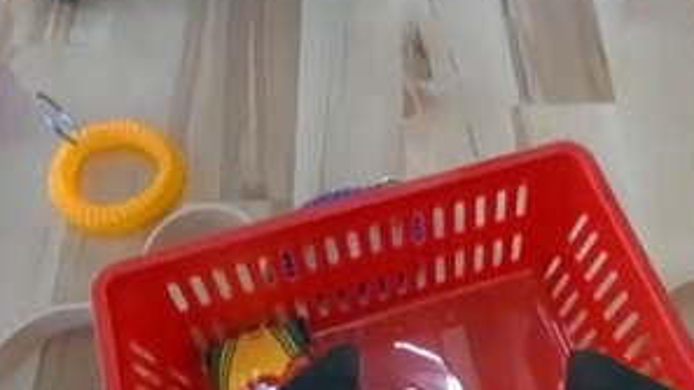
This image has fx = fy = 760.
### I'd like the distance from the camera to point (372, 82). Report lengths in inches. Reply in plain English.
Around 12.9 inches.

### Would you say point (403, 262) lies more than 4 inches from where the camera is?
yes

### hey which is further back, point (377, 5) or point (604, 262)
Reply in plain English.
Point (377, 5), by depth.

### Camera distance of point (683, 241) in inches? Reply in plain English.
Somewhere near 10.7 inches.

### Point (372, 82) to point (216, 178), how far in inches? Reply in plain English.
3.1 inches

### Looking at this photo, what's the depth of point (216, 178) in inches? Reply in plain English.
Roughly 12.1 inches from the viewpoint.

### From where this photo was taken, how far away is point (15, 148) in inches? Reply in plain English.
Point (15, 148) sits about 12.7 inches away.

